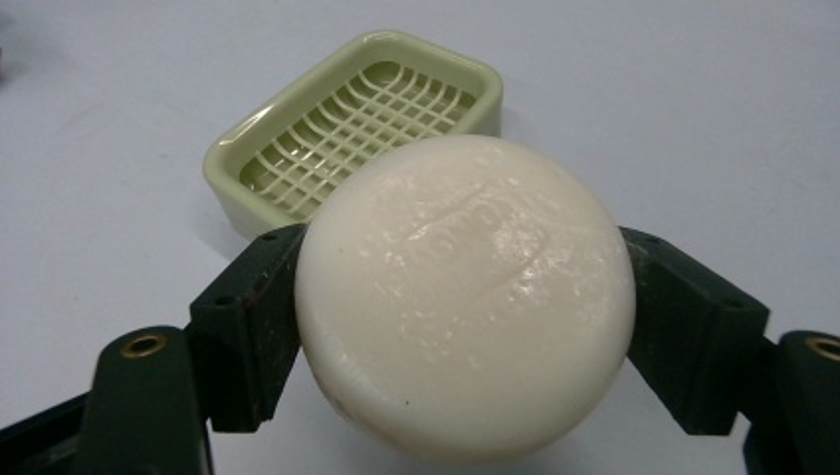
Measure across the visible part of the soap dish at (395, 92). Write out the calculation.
Physical span ≈ 12.7 cm
Edges: (211, 184), (478, 62)
Span in the image = √((478 − 211)² + (184 − 62)²) = 294 px
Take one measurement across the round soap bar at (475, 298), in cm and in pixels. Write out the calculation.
Physical span ≈ 6.0 cm
Edges: (296, 298), (632, 298)
Span in the image = 632 − 296 = 336 px
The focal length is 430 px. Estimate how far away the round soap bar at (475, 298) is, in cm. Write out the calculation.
Distance = focal length × physical span ÷ span in the image = 430 × 6.0 ÷ 336 = 7.7 cm
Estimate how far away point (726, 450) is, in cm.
13.6
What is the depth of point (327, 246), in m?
0.078
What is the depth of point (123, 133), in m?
0.235
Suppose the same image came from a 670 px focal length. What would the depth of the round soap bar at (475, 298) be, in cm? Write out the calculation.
Distance = focal length × physical span ÷ span in the image = 670 × 6.0 ÷ 336 = 12.0 cm
